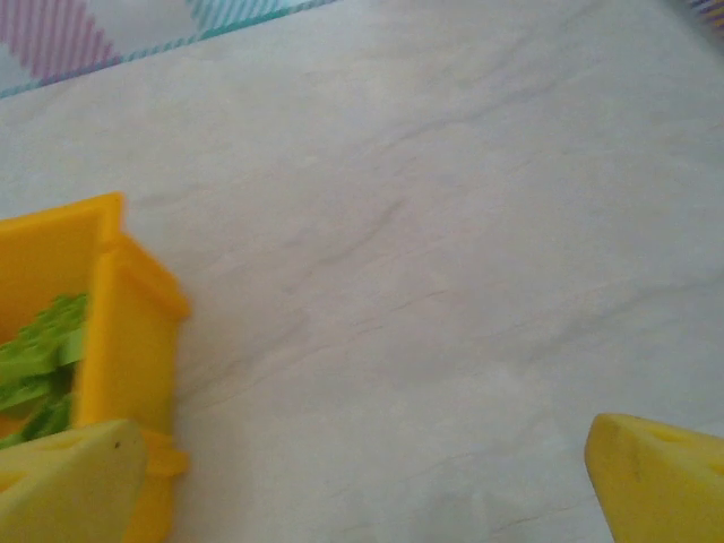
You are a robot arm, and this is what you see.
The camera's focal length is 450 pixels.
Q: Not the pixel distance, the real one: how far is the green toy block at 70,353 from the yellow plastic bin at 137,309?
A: Looks like 5.1 cm.
